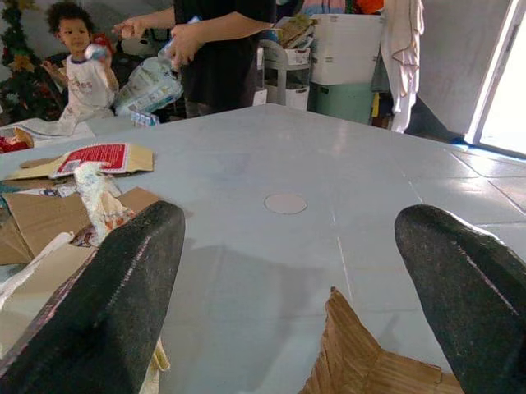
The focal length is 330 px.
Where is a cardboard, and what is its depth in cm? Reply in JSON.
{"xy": [125, 158], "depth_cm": 43.7}
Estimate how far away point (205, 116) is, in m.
0.713
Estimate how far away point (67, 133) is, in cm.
135.0
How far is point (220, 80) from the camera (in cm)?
100.2
